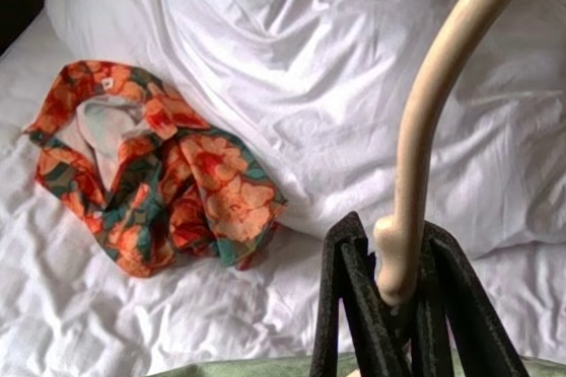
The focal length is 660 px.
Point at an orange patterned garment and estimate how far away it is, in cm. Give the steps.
Position in the image: (154, 175)
Opposite edges: (98, 243), (196, 114)
Apparent span = √((196 − 98)² + (243 − 114)²) = 162 px
True span ≈ 22.9 cm
Distance from the camera = focal length × true span / apparent span = 660 × 22.9 / 162 = 93.3 cm
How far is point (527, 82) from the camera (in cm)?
90.0
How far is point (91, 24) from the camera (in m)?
1.056
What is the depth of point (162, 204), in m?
0.856
